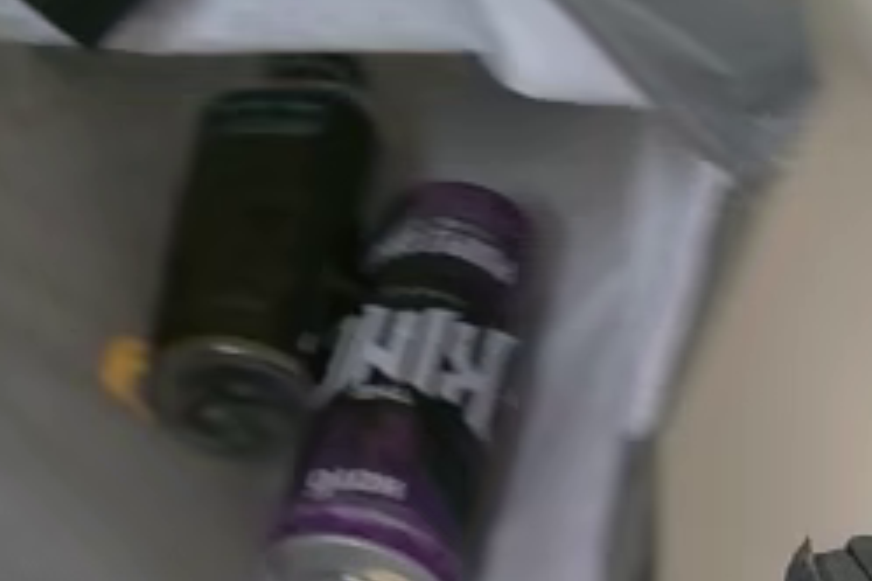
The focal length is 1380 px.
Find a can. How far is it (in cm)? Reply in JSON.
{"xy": [372, 551], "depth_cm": 37.1}
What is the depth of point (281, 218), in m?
0.454
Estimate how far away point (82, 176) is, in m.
0.469
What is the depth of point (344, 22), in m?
0.254
